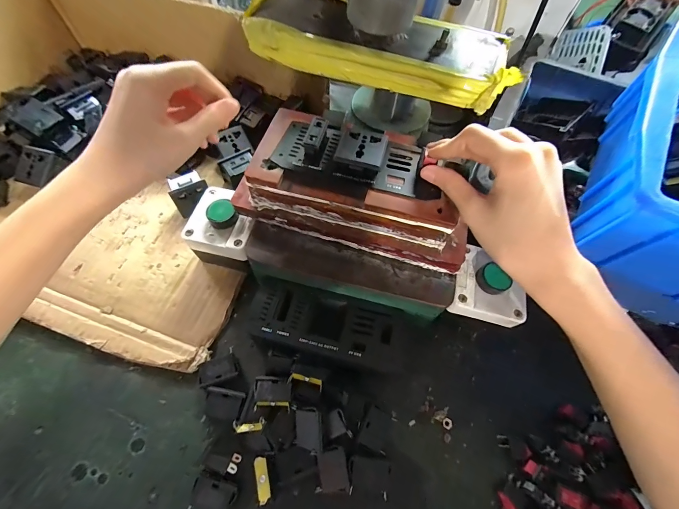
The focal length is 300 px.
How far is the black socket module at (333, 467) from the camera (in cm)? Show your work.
Opposite edges: (331, 449), (337, 493)
True span ≈ 3.7 cm
Apparent span = sqrt((337 - 331)^2 + (493 - 449)^2) = 44 px
Distance = focal length * true span / apparent span = 300 * 3.7 / 44 = 25.2 cm
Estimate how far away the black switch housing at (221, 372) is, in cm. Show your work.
Opposite edges: (198, 377), (238, 364)
True span ≈ 4.0 cm
Apparent span = sqrt((238 - 198)^2 + (377 - 364)^2) = 42 px
Distance = focal length * true span / apparent span = 300 * 4.0 / 42 = 28.6 cm
